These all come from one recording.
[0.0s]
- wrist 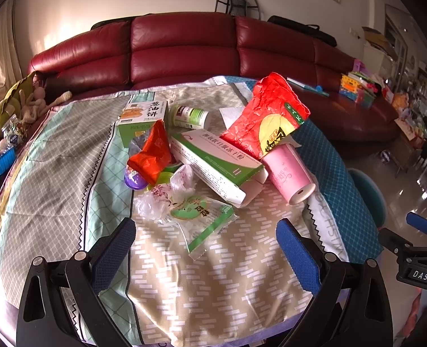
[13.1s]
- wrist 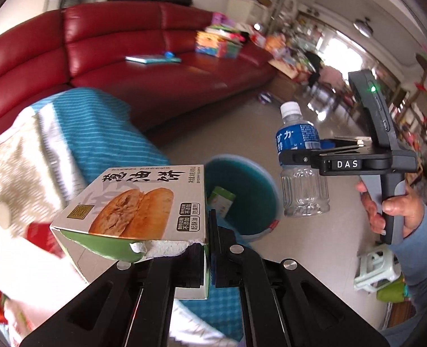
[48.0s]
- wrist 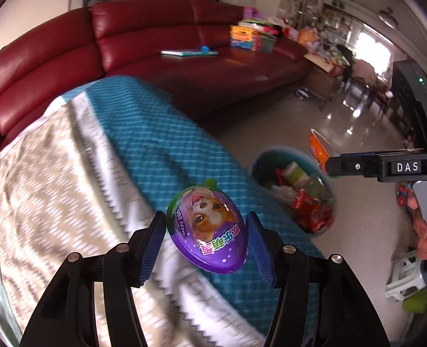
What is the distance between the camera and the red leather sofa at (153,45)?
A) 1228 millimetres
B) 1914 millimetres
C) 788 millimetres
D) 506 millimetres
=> C
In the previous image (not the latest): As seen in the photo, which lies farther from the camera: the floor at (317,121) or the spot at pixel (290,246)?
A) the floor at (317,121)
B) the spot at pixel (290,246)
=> A
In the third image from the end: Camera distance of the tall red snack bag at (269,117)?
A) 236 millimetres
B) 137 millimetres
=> A
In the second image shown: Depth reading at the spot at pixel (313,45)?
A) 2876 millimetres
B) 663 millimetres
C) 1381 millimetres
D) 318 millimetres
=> A
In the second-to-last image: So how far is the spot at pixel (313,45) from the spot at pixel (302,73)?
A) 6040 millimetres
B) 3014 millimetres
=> B
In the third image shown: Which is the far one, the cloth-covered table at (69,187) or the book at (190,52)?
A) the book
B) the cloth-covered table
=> A
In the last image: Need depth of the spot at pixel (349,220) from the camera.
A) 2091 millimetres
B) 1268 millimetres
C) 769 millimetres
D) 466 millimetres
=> C
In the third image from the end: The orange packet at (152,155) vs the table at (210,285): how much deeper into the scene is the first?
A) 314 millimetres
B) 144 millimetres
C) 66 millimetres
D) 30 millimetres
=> C
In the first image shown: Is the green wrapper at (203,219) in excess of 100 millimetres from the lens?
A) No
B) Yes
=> B
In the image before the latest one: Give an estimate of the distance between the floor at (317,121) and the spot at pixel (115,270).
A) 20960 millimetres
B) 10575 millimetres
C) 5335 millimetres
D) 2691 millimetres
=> D
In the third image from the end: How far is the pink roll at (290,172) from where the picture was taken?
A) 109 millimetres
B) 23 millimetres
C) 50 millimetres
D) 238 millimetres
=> D
